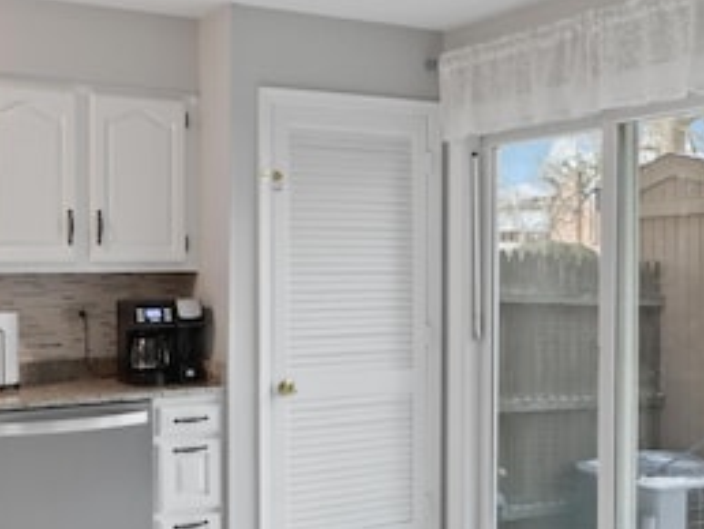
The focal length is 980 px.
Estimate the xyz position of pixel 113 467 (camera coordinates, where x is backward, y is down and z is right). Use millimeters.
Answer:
(-3874, 794, -925)

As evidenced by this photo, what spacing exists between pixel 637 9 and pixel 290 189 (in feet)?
5.25

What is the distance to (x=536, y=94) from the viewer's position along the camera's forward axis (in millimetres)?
3889

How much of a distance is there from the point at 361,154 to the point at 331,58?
1.42 ft

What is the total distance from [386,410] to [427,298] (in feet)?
1.79

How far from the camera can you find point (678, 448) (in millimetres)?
3510

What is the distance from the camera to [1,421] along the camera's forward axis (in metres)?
3.70

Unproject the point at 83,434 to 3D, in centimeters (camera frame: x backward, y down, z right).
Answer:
(-381, 65, -102)

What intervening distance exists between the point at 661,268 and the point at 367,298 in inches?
53.3

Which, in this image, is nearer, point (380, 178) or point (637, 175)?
point (637, 175)

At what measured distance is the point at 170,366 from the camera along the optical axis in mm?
4155

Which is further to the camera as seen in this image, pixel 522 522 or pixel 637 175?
pixel 522 522

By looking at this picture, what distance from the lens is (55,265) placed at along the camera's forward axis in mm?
4079

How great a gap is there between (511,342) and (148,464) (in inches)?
64.7

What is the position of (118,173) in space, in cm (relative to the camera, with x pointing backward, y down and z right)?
(-419, -38, -97)

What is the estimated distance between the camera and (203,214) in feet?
14.3

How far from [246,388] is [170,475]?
46cm

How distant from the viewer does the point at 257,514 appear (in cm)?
415

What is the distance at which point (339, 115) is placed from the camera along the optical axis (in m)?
4.29

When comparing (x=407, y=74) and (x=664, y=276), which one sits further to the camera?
(x=407, y=74)

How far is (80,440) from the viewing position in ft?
12.5
